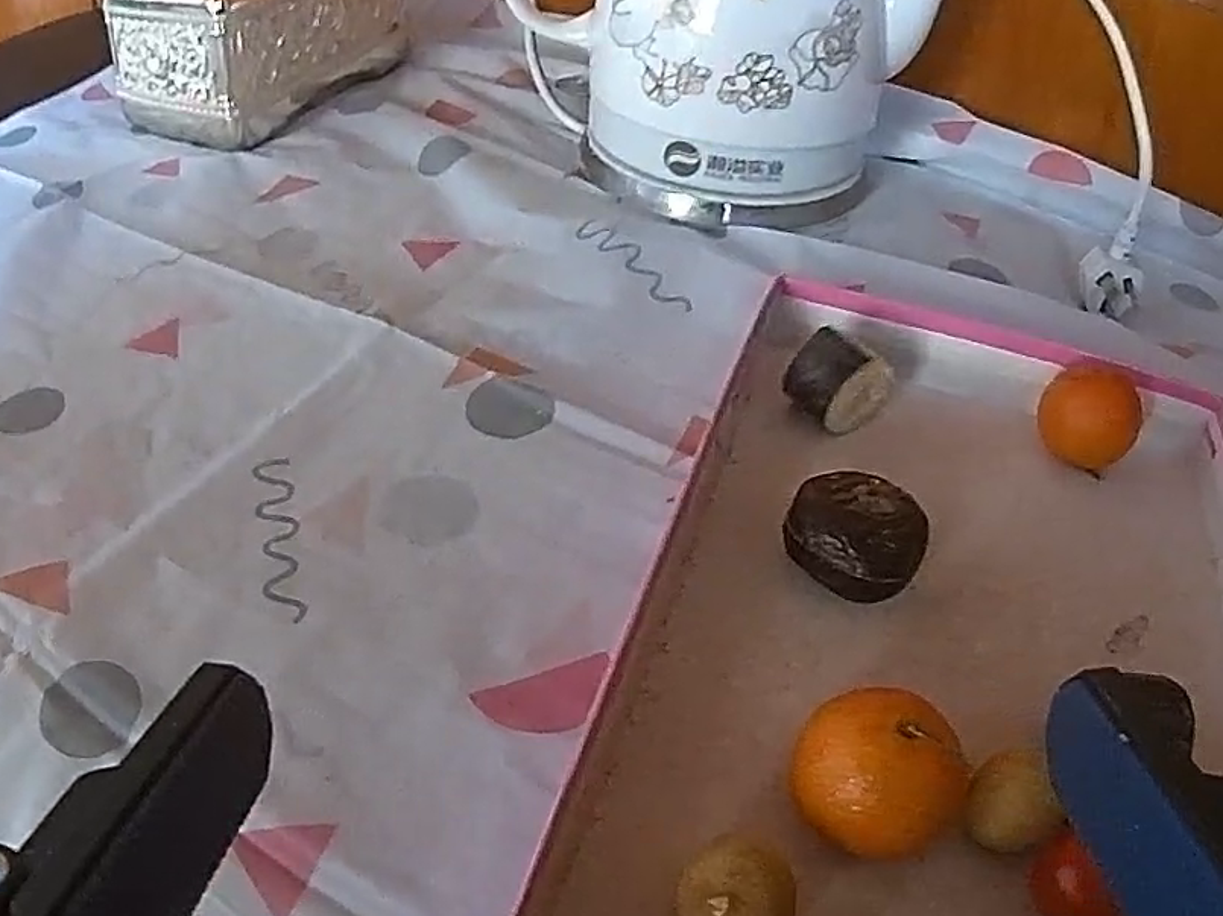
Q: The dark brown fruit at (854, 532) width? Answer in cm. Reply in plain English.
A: Close to 4.1 centimetres.
